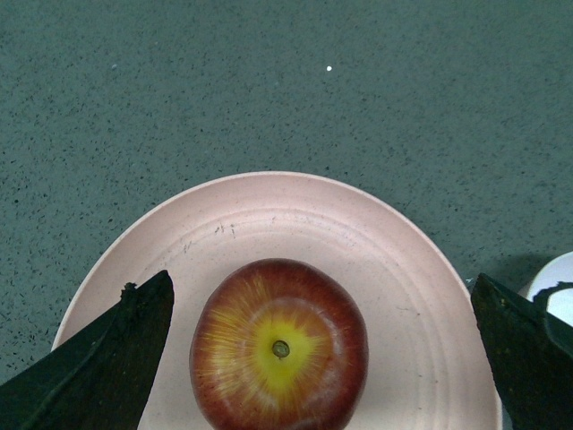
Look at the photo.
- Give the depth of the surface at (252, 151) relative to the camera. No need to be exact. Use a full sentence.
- The camera depth at the surface at (252, 151) is 0.27m.
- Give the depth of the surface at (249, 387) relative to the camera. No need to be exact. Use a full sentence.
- The camera depth at the surface at (249, 387) is 0.13m.
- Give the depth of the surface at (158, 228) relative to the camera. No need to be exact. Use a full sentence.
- The camera depth at the surface at (158, 228) is 0.21m.
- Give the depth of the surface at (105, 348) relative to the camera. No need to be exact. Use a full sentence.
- The camera depth at the surface at (105, 348) is 0.07m.
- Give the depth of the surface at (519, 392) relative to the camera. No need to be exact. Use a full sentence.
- The camera depth at the surface at (519, 392) is 0.08m.
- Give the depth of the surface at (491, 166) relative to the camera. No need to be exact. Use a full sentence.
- The camera depth at the surface at (491, 166) is 0.29m.
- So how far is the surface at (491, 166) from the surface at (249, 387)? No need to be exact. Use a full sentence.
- The surface at (491, 166) and the surface at (249, 387) sit about 0.26m from each other.
